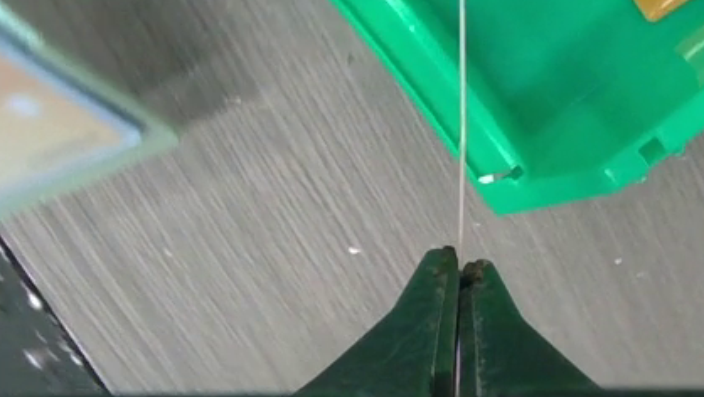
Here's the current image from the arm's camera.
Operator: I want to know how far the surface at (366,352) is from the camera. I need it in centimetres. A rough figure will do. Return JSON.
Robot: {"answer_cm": 9}
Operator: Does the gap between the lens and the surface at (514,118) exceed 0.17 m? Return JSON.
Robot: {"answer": true}
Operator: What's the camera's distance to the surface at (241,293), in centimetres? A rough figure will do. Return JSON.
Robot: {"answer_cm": 32}
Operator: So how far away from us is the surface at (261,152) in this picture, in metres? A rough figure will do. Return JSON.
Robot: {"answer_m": 0.31}
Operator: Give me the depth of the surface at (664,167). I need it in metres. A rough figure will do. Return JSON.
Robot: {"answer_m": 0.29}
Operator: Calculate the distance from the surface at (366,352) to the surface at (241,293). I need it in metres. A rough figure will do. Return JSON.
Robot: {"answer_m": 0.24}
